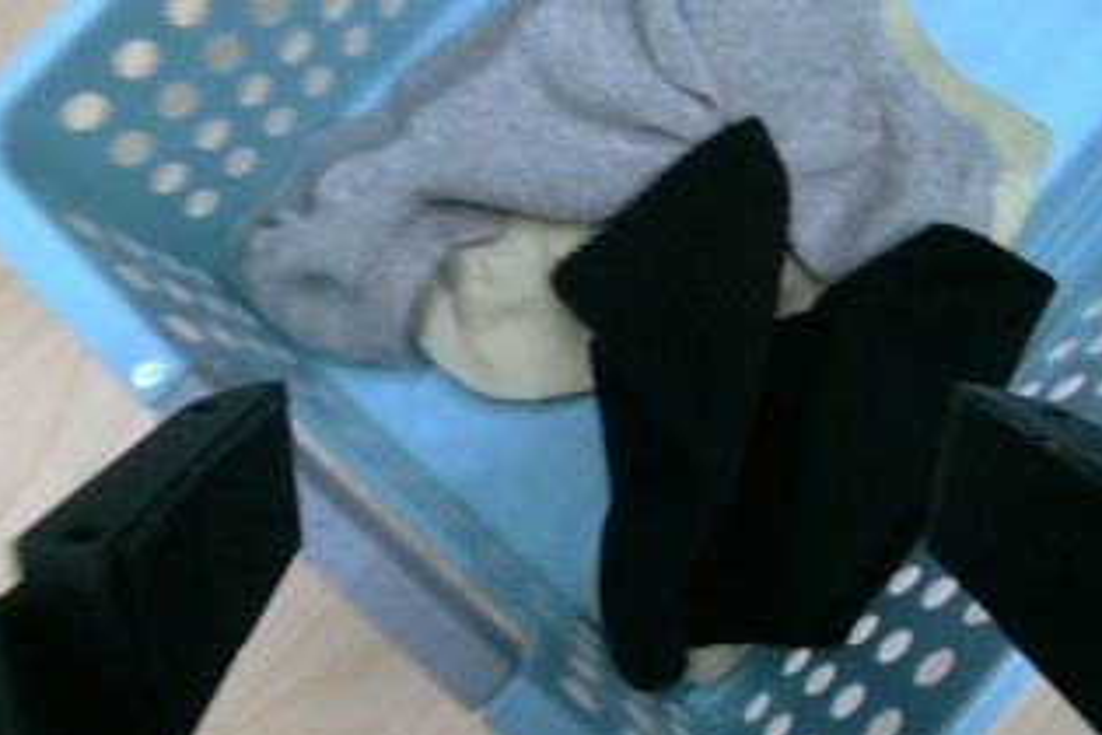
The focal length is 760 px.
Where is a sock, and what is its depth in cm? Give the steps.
Location: (669, 285)
Endpoints: (615, 663), (684, 160)
Size in the image = sqrt((684 - 615)**2 + (663 - 160)**2) = 508 px
True size ~ 12.8 cm
Depth = focal length * true size / size in the image = 760 * 12.8 / 508 = 19.1 cm
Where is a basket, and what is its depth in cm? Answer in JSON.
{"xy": [148, 113], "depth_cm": 16.7}
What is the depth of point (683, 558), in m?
0.16
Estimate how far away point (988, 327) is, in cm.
16.9
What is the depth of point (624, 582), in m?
0.18
